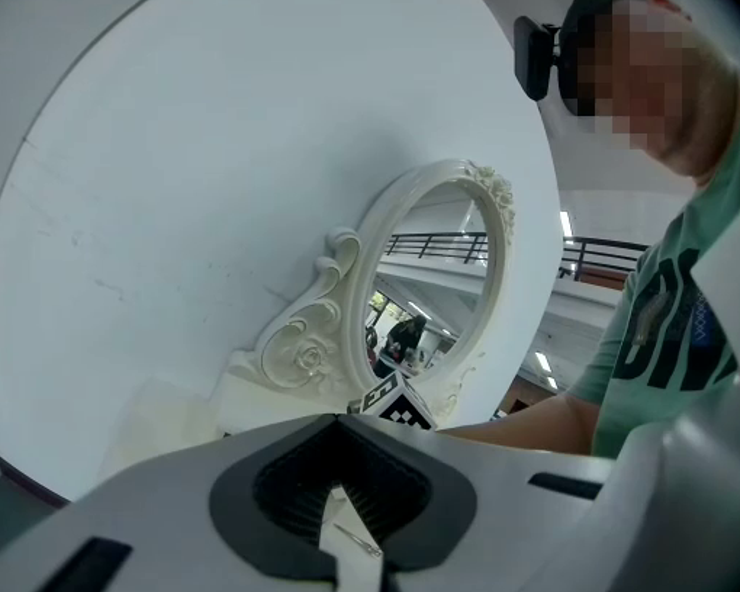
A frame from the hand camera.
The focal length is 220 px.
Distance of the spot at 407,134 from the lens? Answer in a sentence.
From where the picture was taken, the spot at 407,134 is about 0.412 m away.
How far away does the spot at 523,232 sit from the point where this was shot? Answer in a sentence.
The camera is separated from the spot at 523,232 by 0.723 m.
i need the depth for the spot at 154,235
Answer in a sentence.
The spot at 154,235 lies at roughly 0.244 m from the camera.
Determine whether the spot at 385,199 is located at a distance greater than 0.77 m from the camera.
no
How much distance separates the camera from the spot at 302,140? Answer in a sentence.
Looking through the camera, the spot at 302,140 is about 0.327 m away.
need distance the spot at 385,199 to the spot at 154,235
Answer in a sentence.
The segment joining the spot at 385,199 and the spot at 154,235 has a length of 0.406 m.
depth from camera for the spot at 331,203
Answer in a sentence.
The spot at 331,203 has a depth from the camera of 0.376 m.
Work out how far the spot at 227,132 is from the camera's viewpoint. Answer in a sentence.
The distance between the lens and the spot at 227,132 is 0.265 m.
